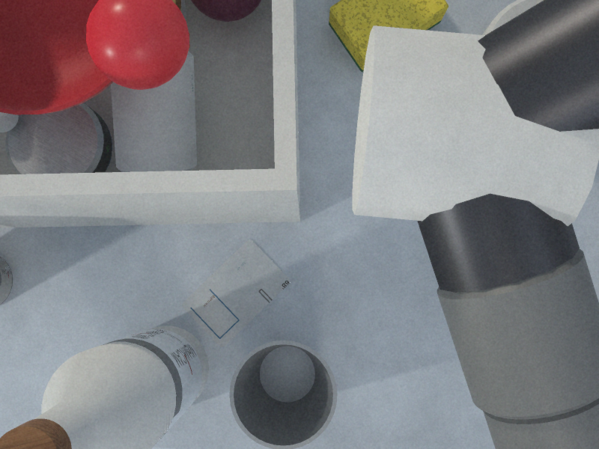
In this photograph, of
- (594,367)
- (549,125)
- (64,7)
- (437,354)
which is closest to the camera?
(549,125)

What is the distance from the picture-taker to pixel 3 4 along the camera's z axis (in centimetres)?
52.6

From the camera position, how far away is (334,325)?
0.599 metres

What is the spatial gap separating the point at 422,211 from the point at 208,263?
32.8 cm

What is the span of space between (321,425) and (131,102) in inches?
11.32

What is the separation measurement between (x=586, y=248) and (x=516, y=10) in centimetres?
21.9

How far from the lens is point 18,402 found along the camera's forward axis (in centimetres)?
59.6

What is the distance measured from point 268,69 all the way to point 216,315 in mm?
228

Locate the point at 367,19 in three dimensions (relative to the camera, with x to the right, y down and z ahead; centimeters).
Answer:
(5.9, -17.8, 58.3)

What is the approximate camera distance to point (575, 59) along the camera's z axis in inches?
10.58

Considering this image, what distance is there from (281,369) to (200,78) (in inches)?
10.74

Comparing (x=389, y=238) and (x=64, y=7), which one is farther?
(x=389, y=238)

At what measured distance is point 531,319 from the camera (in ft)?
0.982

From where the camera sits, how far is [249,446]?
1.940 ft

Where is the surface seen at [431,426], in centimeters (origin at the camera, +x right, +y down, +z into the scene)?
(11.6, 17.8, 59.1)

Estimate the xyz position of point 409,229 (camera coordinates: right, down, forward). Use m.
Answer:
(0.099, 0.004, 0.605)

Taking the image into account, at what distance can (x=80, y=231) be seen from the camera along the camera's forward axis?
1.994 feet

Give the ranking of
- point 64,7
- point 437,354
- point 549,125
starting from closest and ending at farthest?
point 549,125, point 64,7, point 437,354

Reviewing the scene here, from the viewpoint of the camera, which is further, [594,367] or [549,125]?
[594,367]

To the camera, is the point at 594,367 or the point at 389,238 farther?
the point at 389,238

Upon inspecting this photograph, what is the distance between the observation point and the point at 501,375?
0.311 meters

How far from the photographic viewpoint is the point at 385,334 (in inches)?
23.53

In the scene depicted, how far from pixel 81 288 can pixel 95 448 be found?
0.881 feet
